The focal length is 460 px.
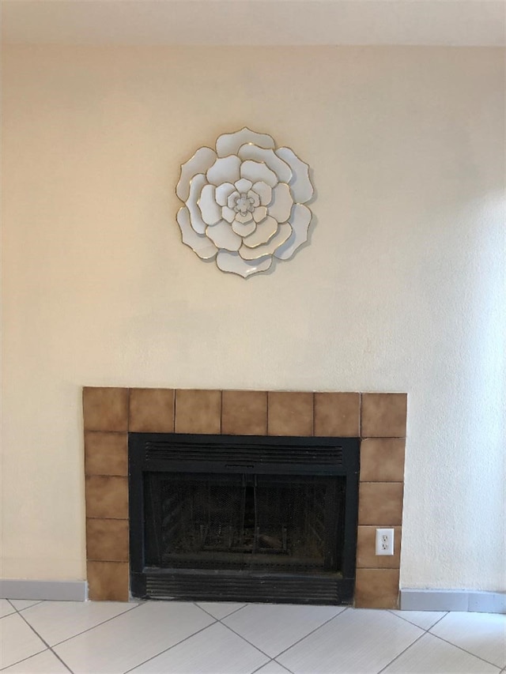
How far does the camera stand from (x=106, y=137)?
1.53 meters

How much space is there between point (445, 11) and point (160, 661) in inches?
81.6

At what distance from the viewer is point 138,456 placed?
1.60 meters

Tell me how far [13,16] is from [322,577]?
2080 millimetres

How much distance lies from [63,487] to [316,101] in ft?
5.20

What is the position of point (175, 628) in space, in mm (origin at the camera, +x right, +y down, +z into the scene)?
(-255, 956, 1501)

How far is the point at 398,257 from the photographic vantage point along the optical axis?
5.02 feet

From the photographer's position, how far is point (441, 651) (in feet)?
4.64

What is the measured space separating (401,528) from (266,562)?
496 millimetres

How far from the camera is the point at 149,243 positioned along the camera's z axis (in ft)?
5.08

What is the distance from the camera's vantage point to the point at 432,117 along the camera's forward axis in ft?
4.91

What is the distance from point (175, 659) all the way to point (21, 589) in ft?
2.20

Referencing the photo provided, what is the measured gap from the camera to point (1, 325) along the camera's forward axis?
1.59 meters

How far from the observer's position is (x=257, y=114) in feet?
4.95

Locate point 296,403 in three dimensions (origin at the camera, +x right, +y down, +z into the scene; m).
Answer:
(0.15, 0.23, 1.56)

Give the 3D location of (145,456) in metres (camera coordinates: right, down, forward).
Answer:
(-0.37, 0.42, 1.60)

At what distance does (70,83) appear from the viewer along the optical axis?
1.53m

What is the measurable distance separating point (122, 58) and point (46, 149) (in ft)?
1.29
